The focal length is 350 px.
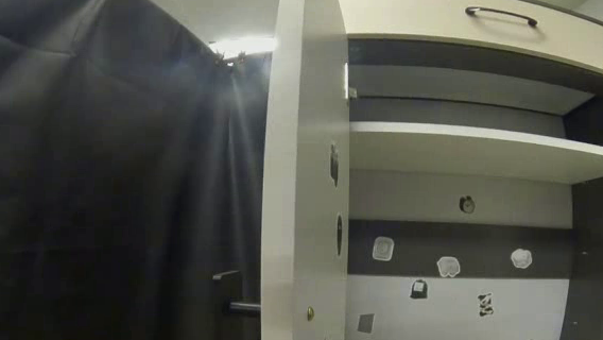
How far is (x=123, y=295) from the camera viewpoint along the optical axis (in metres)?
0.64

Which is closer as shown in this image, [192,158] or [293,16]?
[293,16]

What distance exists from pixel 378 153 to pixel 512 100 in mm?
346

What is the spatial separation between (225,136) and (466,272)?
3.064 ft

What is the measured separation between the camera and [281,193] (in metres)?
0.15

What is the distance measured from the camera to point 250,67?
1245mm

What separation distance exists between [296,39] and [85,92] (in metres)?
0.66

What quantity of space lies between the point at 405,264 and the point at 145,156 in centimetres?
66.5

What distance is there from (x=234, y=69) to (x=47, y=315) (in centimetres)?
109.8

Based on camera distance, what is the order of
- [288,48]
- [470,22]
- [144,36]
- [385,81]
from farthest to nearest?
1. [144,36]
2. [385,81]
3. [470,22]
4. [288,48]

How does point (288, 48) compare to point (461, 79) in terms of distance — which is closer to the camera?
point (288, 48)

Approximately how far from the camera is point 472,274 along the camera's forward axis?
532mm

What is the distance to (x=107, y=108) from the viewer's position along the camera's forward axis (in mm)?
684

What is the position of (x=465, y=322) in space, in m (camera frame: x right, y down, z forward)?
(0.305, 0.299, 0.508)

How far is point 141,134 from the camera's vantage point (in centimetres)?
79.2

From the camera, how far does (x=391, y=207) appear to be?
0.59 m

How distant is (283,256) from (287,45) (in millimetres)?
122

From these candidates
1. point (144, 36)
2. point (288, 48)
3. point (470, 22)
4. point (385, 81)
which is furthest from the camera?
point (144, 36)

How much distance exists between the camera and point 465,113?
0.64 m

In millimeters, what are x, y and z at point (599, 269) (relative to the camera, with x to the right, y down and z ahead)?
(529, 150, 407)

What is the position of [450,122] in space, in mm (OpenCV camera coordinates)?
(293, -123, 638)

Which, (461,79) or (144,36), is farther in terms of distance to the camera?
(144,36)

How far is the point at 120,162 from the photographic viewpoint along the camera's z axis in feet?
2.34
